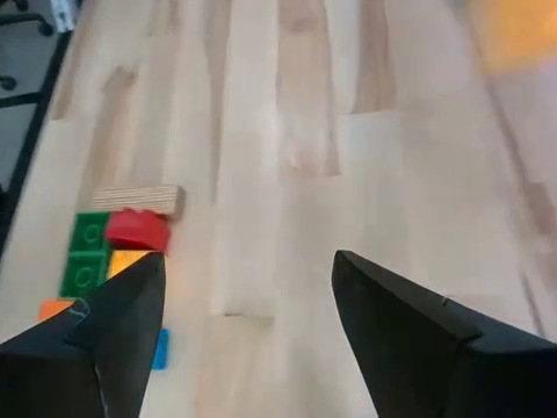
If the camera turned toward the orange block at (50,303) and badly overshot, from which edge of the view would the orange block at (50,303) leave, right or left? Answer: Right.
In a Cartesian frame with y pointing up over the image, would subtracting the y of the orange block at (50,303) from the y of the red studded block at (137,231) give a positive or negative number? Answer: Positive.
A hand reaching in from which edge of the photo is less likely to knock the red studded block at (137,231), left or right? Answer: Right.
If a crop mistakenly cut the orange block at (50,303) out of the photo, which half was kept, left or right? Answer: Right.
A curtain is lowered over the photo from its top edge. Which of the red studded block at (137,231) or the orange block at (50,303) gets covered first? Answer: The red studded block.
